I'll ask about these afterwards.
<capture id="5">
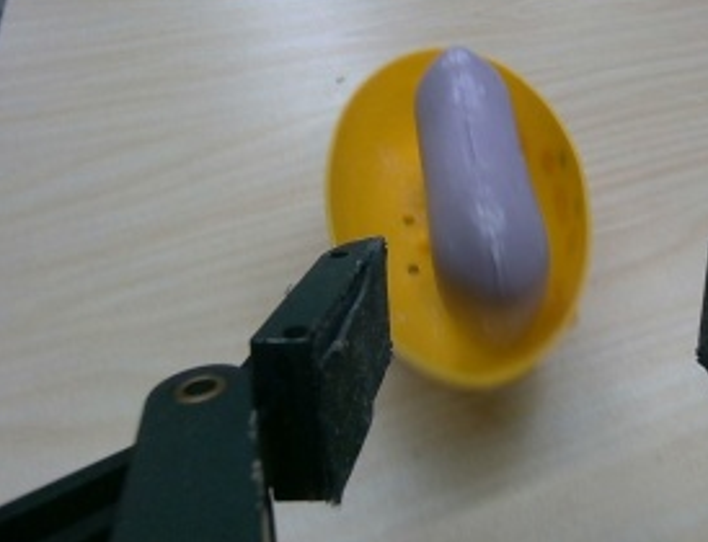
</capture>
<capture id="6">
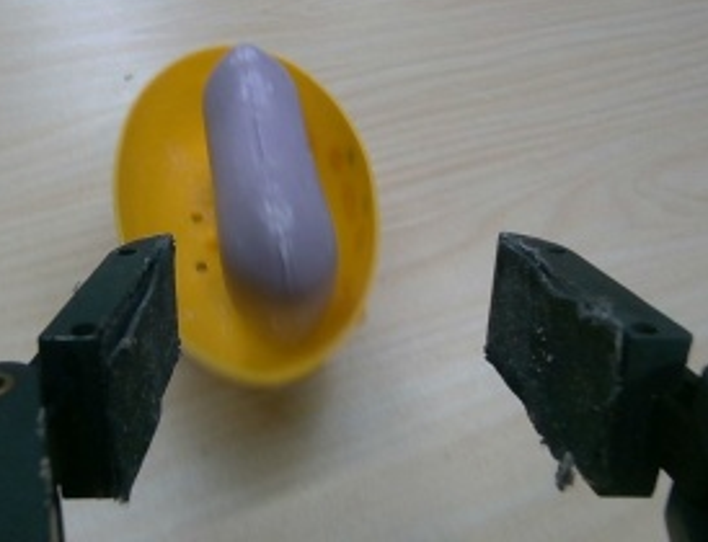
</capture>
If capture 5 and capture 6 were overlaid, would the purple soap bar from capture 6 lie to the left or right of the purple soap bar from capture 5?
Left.
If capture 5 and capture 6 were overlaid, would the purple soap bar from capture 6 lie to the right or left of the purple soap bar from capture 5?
Left.
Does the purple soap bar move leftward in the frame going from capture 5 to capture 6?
Yes.
